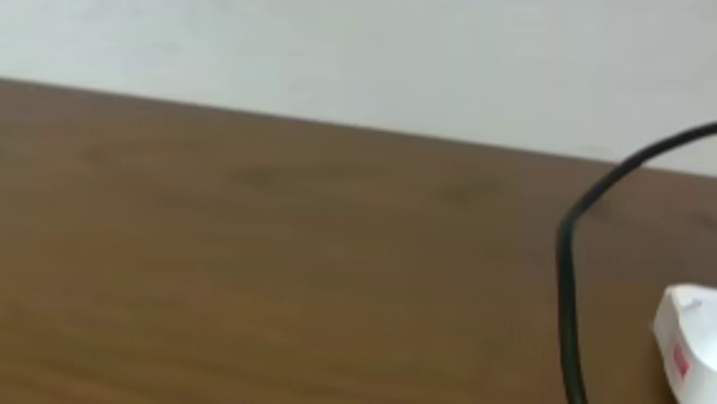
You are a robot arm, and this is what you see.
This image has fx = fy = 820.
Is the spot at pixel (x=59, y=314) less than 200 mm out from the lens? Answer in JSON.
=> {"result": false}
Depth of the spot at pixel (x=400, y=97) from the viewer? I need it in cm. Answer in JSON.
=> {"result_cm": 62.0}
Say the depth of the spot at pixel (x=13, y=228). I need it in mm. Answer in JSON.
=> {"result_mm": 456}
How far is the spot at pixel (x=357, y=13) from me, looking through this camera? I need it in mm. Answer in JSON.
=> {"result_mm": 595}
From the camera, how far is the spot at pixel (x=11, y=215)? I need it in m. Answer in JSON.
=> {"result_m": 0.470}
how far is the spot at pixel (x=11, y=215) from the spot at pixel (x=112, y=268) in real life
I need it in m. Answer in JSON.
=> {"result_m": 0.084}
